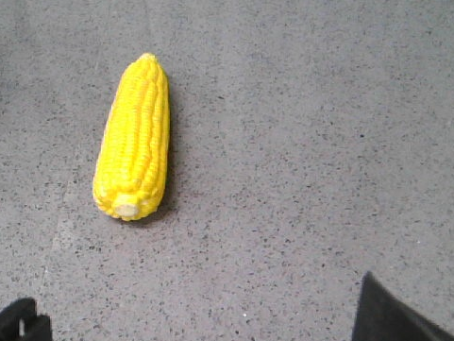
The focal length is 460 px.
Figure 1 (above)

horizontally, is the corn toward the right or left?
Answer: Left.
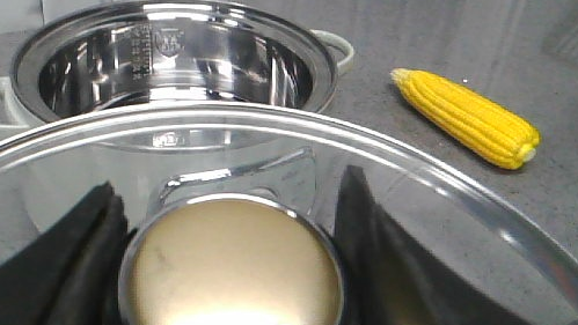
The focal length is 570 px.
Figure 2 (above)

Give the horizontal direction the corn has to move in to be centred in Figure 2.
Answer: Left.
